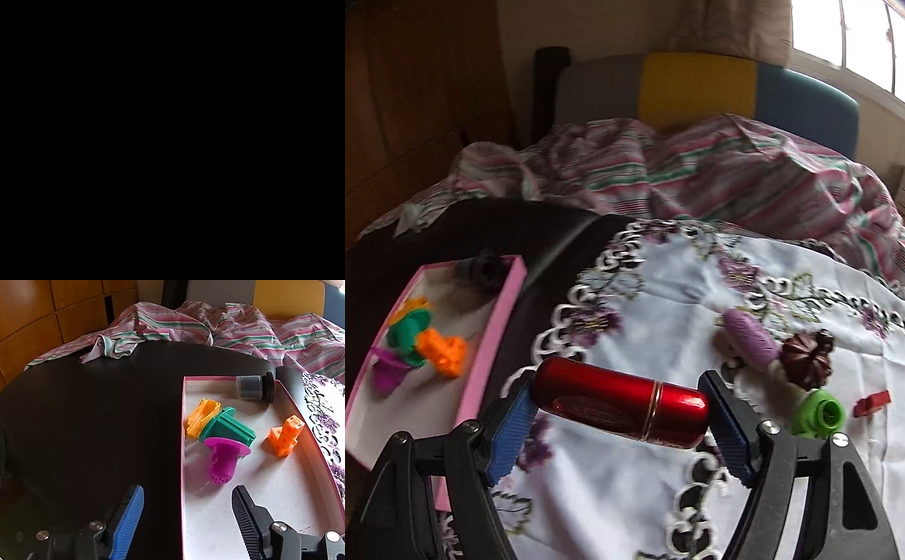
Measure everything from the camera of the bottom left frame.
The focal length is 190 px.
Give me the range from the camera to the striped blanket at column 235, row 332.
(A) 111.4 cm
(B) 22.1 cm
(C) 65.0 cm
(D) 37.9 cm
(C) 65.0 cm
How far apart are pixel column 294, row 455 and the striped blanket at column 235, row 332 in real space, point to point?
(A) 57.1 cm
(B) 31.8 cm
(A) 57.1 cm
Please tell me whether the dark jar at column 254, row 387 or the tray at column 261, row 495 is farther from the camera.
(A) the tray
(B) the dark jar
(B) the dark jar
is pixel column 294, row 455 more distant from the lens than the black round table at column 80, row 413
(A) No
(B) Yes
(A) No
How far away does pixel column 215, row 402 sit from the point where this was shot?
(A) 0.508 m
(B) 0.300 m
(B) 0.300 m
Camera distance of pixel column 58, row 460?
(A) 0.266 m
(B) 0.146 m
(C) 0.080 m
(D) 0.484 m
(A) 0.266 m
